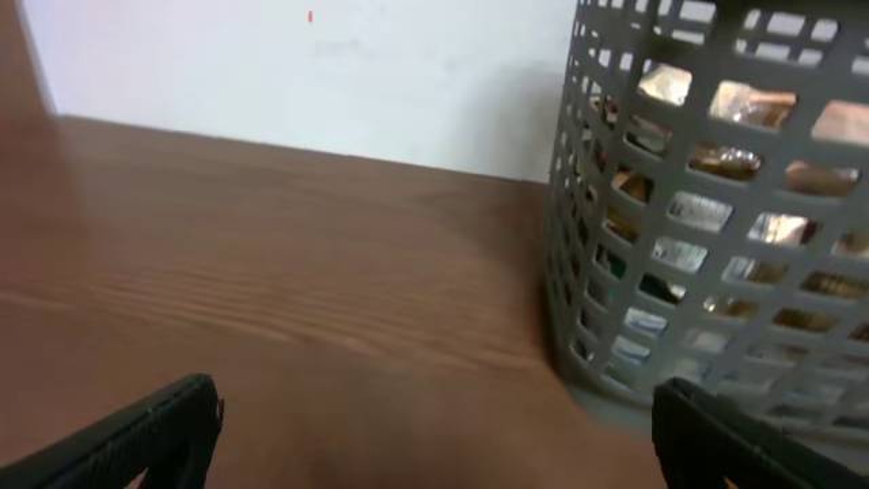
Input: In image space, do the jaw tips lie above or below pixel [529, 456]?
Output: The jaw tips appear above pixel [529, 456] in the picture.
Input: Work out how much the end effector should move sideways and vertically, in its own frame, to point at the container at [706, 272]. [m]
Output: Shift 0.125 m right and 0.028 m down.
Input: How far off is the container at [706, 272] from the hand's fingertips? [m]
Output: 0.167 m away.
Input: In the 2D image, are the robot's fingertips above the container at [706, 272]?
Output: No.
